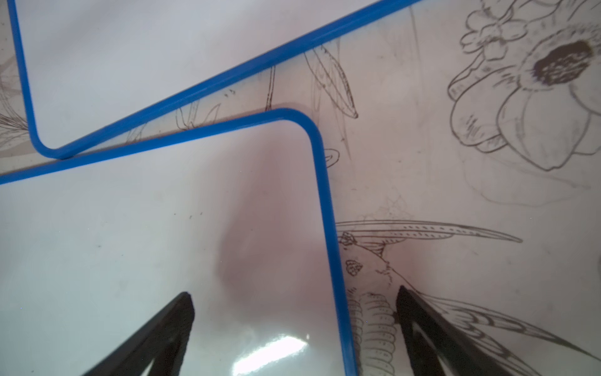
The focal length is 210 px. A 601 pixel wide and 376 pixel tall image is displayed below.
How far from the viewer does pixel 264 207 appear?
0.11 meters

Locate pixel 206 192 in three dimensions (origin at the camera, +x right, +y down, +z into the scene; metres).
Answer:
(-0.051, 0.004, 0.121)

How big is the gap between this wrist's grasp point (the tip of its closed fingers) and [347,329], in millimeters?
31

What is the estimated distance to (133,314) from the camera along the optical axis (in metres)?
0.13

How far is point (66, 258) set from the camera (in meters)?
0.14

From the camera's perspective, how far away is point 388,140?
104mm

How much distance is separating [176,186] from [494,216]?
162mm

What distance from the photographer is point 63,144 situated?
14.1 centimetres

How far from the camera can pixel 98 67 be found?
0.453ft

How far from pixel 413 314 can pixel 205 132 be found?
0.13m

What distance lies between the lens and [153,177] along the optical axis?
127mm

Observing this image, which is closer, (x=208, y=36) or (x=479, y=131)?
(x=479, y=131)

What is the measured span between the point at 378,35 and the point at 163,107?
12.7 centimetres

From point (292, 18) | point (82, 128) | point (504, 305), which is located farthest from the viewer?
point (82, 128)

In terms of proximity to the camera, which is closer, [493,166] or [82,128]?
[493,166]

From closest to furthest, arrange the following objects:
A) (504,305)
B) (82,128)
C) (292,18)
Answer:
(504,305) → (292,18) → (82,128)

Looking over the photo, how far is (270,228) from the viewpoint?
113 millimetres

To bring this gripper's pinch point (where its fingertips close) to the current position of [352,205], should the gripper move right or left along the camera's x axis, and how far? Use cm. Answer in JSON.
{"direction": "right", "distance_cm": 2.8}

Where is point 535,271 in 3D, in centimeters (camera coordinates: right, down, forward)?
(10.3, 3.5, 9.0)

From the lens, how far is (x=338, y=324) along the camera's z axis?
105mm

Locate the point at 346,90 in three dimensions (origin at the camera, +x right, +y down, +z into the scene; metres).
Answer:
(0.026, -0.045, 0.108)

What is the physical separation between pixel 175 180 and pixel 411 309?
134 mm

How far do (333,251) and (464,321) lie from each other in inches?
2.51

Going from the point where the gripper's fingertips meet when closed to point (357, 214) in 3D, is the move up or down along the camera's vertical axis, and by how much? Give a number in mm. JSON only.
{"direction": "up", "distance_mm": 37}

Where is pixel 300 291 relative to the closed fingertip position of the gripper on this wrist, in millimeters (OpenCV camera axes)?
(2, 1, 14)

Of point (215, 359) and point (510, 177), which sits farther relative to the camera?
point (215, 359)
